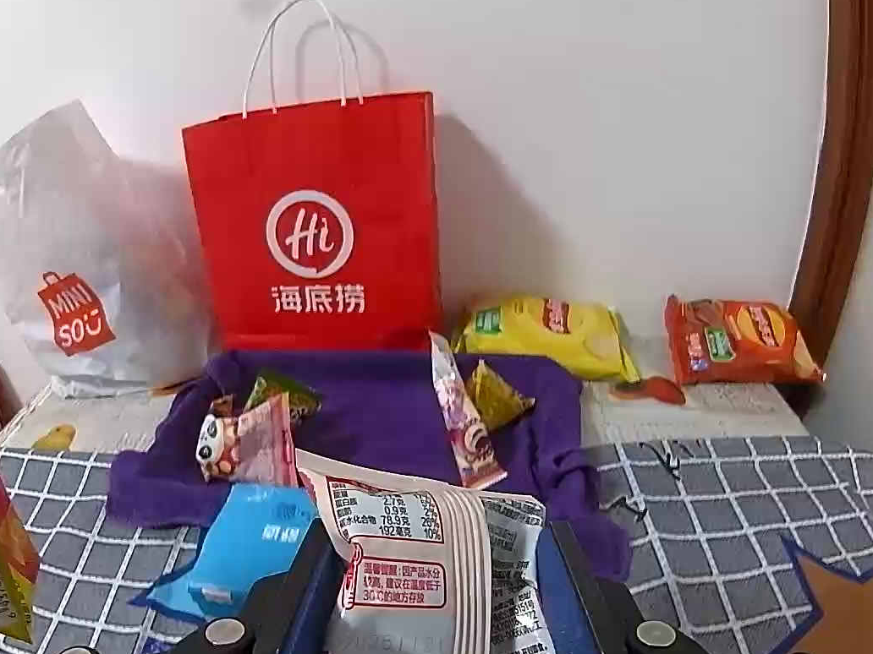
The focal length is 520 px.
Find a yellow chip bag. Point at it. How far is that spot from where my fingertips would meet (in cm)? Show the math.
Where the fingertips would meet: at (445, 545), depth ≈ 12.9 cm
Yellow chip bag: at (579, 335), depth ≈ 51.5 cm
Ahead = object depth − fingertip depth = 51.5 − 12.9 = 38.6 cm
Right of the fingertips ≈ 13.8 cm
Down from the fingertips ≈ -10.4 cm
Total distance = √(ahead² + right² + down²) = √(38.6² + 13.8² + (-10.4)²) = 42.3 cm
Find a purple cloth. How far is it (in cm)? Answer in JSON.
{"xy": [381, 418], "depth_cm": 46.1}
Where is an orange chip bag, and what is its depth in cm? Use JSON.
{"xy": [719, 339], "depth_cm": 50.5}
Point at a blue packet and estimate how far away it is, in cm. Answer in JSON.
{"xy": [259, 529], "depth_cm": 28.0}
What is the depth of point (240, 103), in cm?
45.9
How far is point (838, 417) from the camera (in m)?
0.509
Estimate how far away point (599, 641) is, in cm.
7.6
